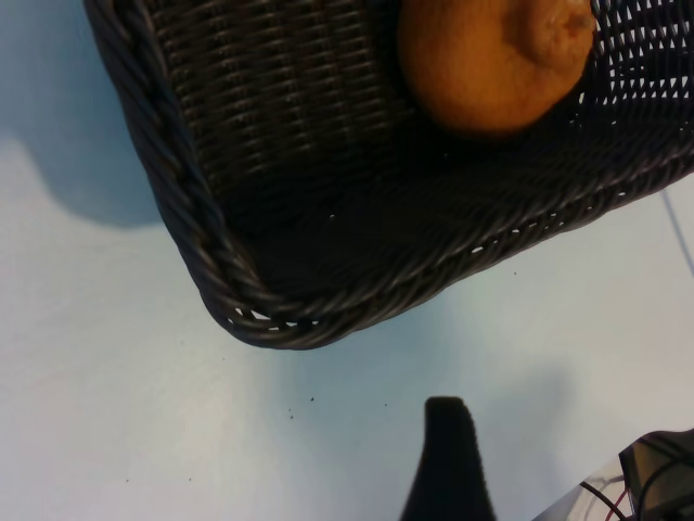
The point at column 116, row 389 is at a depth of 0.21 metres.
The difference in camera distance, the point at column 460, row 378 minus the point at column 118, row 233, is 0.07 metres.
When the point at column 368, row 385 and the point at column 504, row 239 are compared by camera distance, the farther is the point at column 368, row 385.
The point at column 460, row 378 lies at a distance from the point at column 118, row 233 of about 0.17 metres.
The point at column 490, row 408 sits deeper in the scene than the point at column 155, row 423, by 0.07 metres.
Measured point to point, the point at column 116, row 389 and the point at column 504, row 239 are 0.15 metres apart.
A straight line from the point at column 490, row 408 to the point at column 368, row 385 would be 0.08 metres long.
